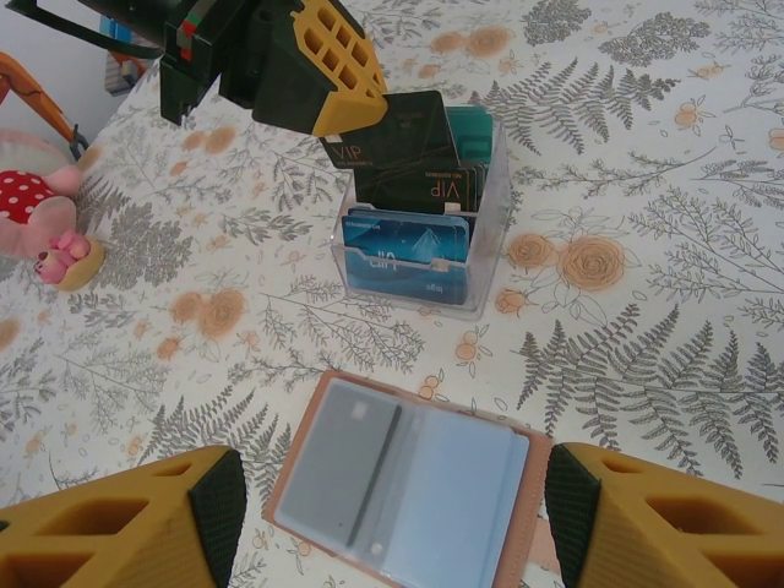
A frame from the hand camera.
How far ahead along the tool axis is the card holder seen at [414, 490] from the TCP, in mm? 129 mm.
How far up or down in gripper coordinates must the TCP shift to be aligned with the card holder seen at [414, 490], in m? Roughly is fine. Down: 0.15 m.
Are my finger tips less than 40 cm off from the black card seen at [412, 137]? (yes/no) Yes.
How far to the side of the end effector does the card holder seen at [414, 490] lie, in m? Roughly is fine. Right: 0.01 m.
